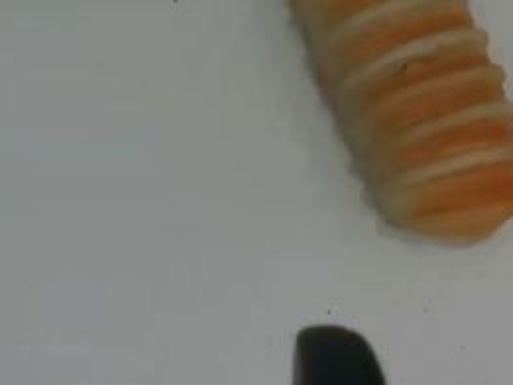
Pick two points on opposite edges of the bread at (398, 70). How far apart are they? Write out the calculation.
True span ≈ 6.2 cm
Opposite edges: (329, 101), (482, 34)
Span in the image = √((482 - 329)² + (101 - 34)²) = 167 px
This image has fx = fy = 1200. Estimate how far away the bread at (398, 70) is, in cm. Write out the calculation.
Distance = focal length · true span / span in the image = 1200 · 6.2 / 167 = 44.6 cm
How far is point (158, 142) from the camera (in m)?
0.480
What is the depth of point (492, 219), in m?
0.439
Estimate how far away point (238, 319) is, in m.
0.461
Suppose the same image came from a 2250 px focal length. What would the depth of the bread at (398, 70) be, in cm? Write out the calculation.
Distance = focal length · true span / span in the image = 2250 · 6.2 / 167 = 83.5 cm
